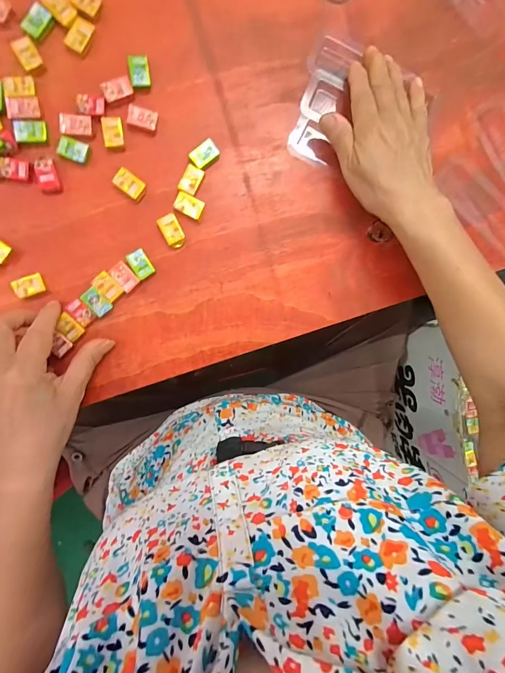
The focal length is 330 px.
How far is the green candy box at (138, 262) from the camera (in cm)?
30.7
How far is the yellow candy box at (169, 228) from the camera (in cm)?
30.8
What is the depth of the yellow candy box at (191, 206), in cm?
31.0
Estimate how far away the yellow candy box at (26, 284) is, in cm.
29.7
